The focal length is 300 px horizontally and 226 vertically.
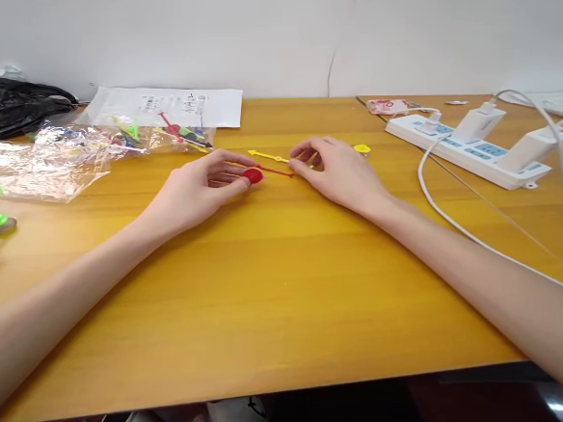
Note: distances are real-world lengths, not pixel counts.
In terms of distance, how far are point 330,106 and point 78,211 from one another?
517 millimetres

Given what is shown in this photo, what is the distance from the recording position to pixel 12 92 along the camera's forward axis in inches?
16.33

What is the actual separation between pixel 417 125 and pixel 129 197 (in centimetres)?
45.5

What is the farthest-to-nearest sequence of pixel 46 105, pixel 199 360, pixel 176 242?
pixel 46 105, pixel 176 242, pixel 199 360

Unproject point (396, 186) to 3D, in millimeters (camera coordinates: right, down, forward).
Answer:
(143, -43, 403)

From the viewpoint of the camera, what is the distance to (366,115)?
57.2cm

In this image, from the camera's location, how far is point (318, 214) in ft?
1.14

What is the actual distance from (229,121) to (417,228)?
13.92 inches

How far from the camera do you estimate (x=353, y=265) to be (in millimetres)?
299

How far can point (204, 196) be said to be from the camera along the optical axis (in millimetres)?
283

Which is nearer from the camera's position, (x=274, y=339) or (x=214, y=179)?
(x=274, y=339)

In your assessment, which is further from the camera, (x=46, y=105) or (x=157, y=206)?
(x=46, y=105)

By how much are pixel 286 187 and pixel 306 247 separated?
4.45 inches

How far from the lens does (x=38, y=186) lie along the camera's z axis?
327mm

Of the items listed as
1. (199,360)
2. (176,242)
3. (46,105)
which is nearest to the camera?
(199,360)

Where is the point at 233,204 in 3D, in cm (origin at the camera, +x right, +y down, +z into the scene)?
(-5.7, -1.0, 35.2)

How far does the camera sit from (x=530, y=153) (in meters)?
0.38

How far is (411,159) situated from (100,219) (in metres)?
0.41

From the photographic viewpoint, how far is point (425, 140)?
469mm

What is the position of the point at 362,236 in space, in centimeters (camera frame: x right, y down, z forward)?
(8.1, 3.2, 33.0)

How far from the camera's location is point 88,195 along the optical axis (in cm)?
33.2

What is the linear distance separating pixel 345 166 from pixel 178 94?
0.39 meters
